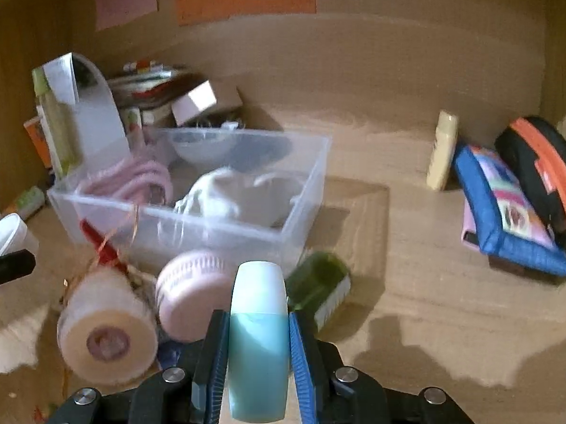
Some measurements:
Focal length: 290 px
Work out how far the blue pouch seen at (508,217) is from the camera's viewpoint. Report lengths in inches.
7.2 in
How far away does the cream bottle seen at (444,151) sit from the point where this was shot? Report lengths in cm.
28.0 cm
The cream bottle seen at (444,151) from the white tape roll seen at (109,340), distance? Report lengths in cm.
37.5 cm
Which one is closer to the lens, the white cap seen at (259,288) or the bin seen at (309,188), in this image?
the white cap
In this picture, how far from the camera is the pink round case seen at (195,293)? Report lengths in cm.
16.3 cm
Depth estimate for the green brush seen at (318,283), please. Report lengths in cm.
18.8 cm
